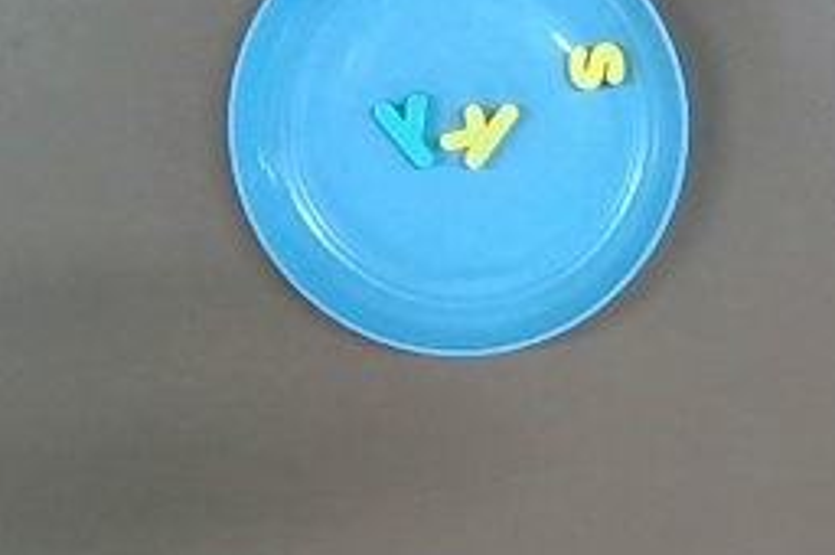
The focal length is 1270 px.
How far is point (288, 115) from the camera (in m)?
0.555
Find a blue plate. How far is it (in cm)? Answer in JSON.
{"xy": [445, 8], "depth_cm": 55.6}
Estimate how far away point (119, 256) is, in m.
0.572
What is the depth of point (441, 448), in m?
0.585
